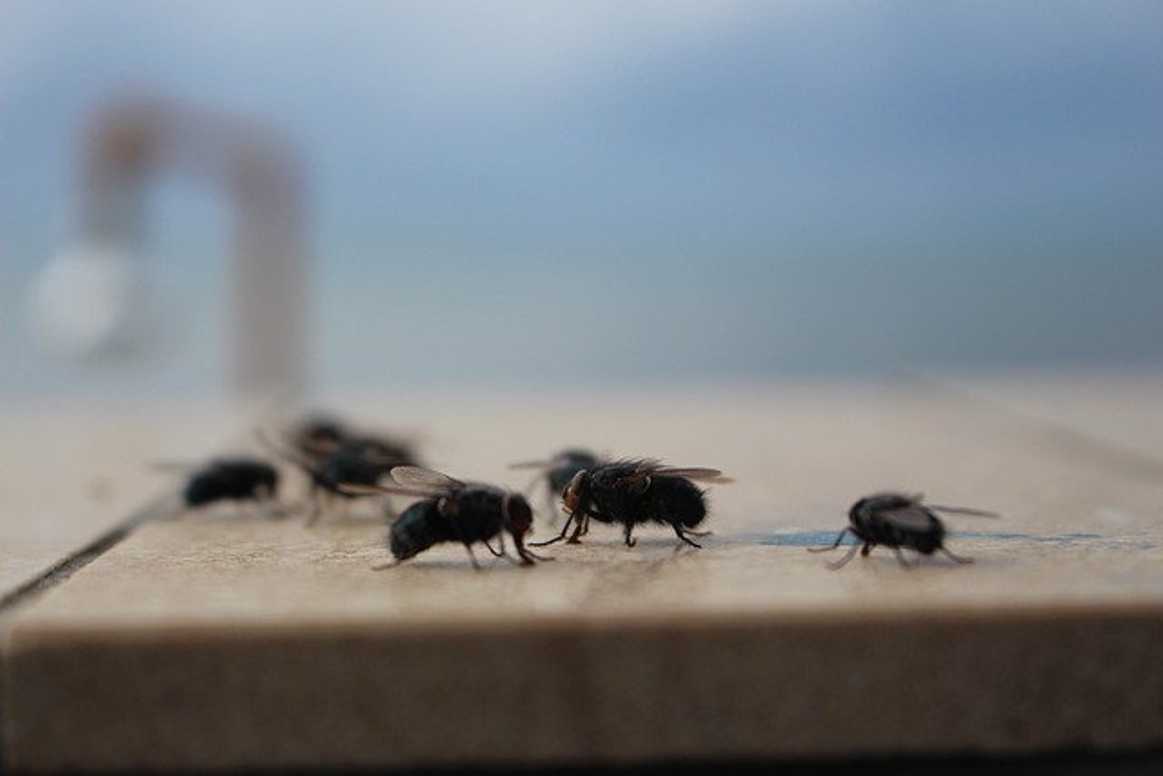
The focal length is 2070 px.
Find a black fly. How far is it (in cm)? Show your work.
Position in the image: (451, 515)
Opposite edges: (344, 489), (531, 526)
Apparent size = √((531 − 344)² + (526 − 489)²) = 191 px
Physical size ≈ 1.2 cm
Distance = focal length × physical size ÷ apparent size = 2070 × 1.2 ÷ 191 = 13.0 cm
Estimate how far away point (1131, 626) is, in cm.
10.6
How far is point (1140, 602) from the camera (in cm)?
10.7
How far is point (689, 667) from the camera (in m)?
0.106
